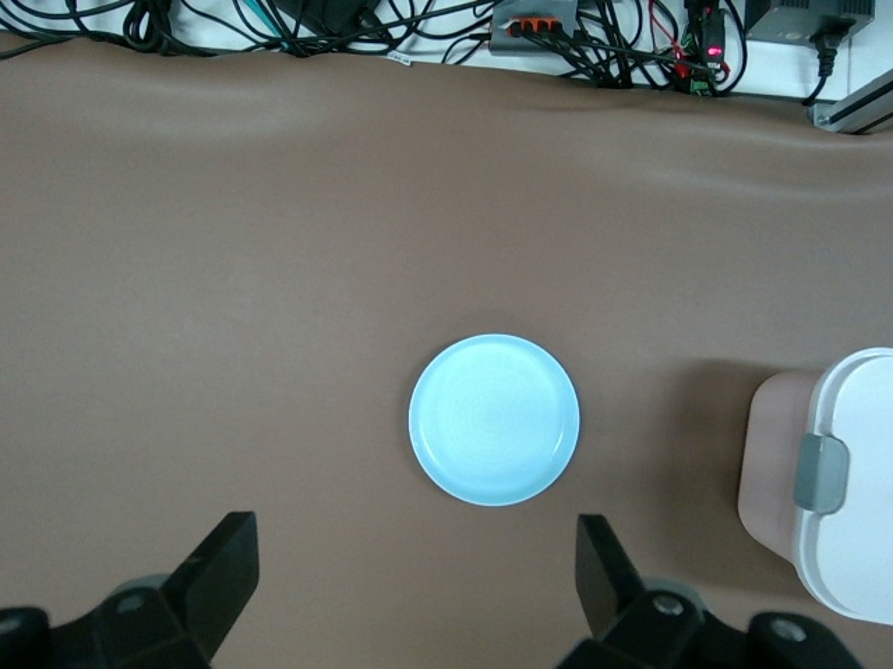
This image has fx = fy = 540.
### Could a parallel gripper set to 310 millimeters close around the light blue plate near (494, 407)?
Yes

### Could you estimate how far the light blue plate near (494, 407) is from the camera?
Approximately 602 millimeters.

